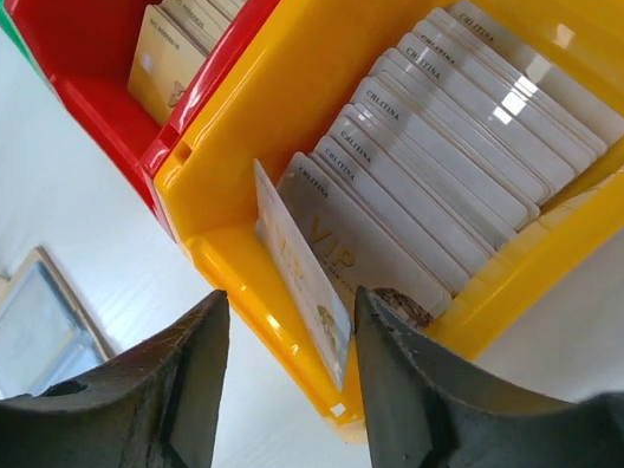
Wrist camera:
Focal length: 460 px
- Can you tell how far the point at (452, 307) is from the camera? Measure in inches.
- 6.7 in
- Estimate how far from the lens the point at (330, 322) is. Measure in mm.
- 166 mm
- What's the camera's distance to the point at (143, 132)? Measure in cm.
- 24.1 cm
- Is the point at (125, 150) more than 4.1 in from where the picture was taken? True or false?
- true
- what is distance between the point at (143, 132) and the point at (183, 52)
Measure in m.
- 0.046 m
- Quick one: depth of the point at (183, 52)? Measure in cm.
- 23.2 cm
